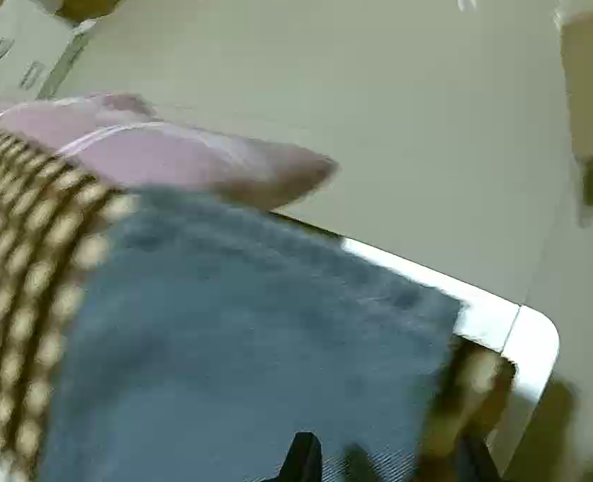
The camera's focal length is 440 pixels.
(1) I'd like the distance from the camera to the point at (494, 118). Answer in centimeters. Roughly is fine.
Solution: 53 centimeters
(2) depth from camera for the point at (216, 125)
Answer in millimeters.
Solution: 765 millimeters
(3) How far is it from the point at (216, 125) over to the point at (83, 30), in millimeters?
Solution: 970 millimeters
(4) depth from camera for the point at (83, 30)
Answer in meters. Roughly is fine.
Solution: 1.27 meters
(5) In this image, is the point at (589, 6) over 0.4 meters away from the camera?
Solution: yes
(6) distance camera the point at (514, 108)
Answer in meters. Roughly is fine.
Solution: 0.52 meters
